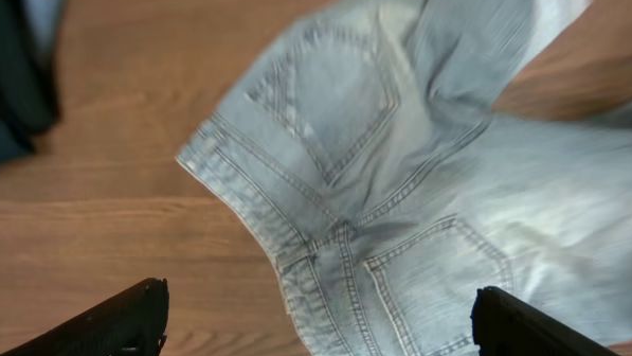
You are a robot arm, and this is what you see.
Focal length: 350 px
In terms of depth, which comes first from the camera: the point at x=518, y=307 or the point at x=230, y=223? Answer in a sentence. The point at x=518, y=307 is nearer the lens.
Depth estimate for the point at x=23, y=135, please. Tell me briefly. Somewhere near 38.7 cm.
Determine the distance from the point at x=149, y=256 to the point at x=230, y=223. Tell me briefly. Roughly 11.1 cm in a straight line.
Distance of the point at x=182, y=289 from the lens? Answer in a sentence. I'd estimate 40.8 cm.
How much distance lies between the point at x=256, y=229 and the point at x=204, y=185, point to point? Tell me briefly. Somewhere around 7.8 cm.
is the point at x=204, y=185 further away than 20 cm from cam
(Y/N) Y
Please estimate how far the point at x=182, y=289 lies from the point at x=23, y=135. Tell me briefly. Roughly 24.8 cm in a straight line.
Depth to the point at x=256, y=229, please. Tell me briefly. 38.6 cm or so.
